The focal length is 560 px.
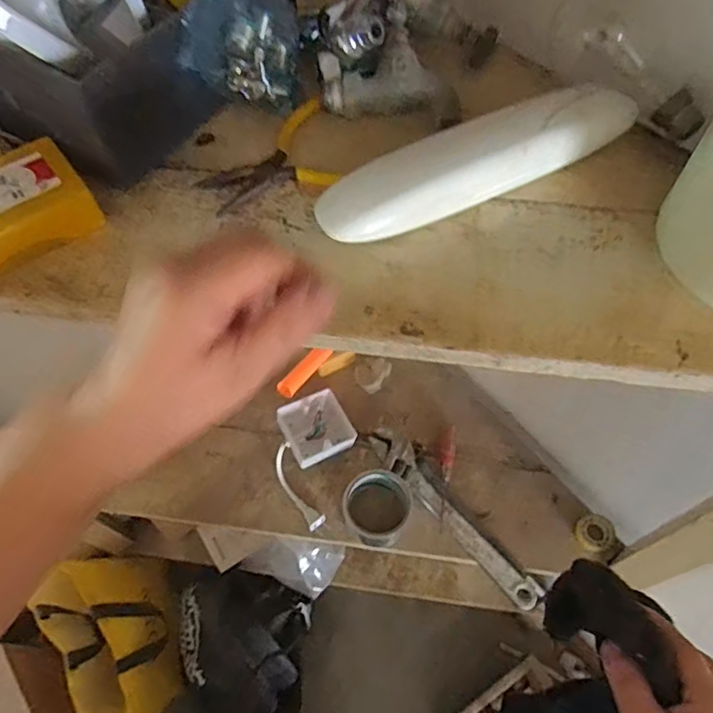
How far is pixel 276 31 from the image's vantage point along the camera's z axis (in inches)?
15.28

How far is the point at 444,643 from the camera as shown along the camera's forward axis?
1.087m

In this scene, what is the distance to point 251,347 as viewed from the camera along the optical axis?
222 mm

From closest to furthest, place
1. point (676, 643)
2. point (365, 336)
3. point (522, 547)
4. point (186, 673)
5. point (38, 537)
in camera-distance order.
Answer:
point (38, 537) → point (365, 336) → point (676, 643) → point (522, 547) → point (186, 673)

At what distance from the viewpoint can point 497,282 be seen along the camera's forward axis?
0.324m

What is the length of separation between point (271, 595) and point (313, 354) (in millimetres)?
467

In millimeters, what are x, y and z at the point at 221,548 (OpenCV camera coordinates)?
(-242, 345, 1011)

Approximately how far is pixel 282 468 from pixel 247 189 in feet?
1.577

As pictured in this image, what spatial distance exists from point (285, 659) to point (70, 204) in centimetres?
90.6

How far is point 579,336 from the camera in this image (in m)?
0.302

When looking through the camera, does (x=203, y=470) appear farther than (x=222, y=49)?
Yes

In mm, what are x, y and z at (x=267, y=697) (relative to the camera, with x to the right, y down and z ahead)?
(-151, 578, 956)

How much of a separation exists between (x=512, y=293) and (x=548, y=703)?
935mm

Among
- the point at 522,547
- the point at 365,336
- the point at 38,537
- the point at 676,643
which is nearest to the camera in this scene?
the point at 38,537

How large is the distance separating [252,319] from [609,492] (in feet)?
2.243

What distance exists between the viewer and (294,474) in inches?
30.20

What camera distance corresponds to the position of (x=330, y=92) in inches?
14.81

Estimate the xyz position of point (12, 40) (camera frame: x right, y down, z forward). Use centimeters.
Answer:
(-18.9, -17.4, 31.0)

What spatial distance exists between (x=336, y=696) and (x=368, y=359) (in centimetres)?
70.6

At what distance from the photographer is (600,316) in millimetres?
307

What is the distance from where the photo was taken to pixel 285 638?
1032mm

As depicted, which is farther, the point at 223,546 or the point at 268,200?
the point at 223,546

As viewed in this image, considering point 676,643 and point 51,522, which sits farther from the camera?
point 676,643
